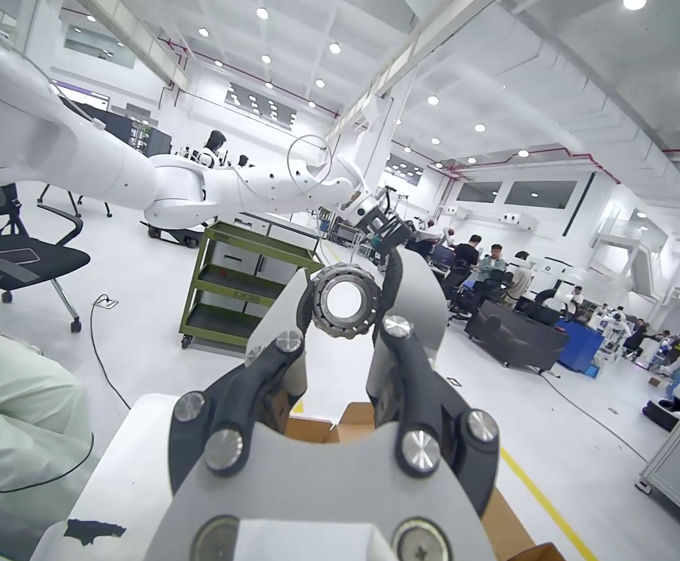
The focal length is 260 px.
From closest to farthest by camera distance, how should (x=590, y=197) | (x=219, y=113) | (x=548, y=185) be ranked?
(x=590, y=197), (x=548, y=185), (x=219, y=113)

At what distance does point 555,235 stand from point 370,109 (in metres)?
4.342

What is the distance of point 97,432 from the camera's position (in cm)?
95.4

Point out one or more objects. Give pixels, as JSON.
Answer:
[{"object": "bearing", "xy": [346, 308]}]

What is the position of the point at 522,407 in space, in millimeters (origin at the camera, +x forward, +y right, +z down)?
(2278, 1598, 1118)

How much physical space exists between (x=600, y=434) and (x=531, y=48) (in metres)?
3.866

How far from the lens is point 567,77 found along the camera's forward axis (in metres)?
2.594

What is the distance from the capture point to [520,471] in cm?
154.9

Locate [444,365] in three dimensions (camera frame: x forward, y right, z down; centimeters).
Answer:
(251.8, 98.3, 81.3)

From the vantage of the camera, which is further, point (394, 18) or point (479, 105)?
point (479, 105)

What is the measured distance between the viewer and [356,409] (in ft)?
1.917

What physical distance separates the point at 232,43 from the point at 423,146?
4640mm

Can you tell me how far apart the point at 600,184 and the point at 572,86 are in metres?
2.758

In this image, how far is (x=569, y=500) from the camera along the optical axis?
142.4 centimetres

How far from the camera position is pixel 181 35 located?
4.889 metres

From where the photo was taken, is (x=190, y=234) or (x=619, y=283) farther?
(x=619, y=283)

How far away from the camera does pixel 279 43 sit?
446.1 cm

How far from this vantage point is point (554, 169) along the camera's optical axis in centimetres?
517.5
